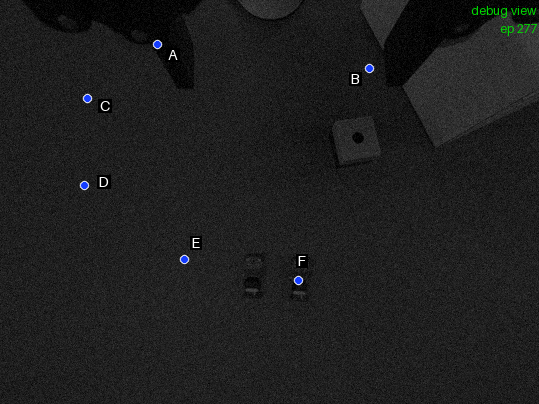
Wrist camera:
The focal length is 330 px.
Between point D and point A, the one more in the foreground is point A.
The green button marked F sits 605mm from the camera.
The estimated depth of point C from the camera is 665mm.
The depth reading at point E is 623mm.
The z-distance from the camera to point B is 692mm.
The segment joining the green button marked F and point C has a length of 562mm.
